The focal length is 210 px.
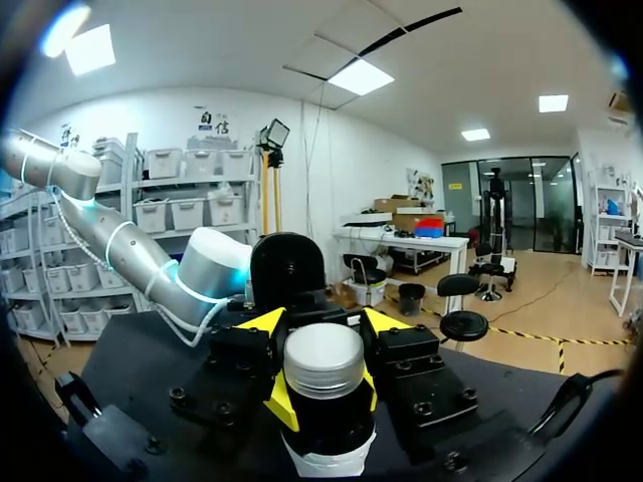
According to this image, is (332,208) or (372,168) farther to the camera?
(372,168)

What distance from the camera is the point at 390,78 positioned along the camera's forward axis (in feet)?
5.35

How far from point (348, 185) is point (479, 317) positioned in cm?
216.2

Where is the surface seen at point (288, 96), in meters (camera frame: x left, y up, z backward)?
(0.469, 1.754, -2.076)

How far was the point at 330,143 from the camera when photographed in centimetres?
244.2

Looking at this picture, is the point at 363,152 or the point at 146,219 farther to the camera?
the point at 363,152

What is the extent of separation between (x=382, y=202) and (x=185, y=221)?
2.30m

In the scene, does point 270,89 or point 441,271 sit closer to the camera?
point 270,89

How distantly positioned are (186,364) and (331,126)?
2774 mm

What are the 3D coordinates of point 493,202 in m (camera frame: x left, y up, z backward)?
(-1.950, 0.476, -1.894)

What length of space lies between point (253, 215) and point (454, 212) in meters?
4.14

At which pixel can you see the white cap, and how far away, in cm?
(323, 359), 8.4 cm

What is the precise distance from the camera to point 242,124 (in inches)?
72.76

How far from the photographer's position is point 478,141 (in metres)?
2.87

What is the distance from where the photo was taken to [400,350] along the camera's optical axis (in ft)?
0.24

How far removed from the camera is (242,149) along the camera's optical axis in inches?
74.33

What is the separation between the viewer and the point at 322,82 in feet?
6.02

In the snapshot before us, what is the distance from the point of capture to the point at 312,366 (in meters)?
0.08
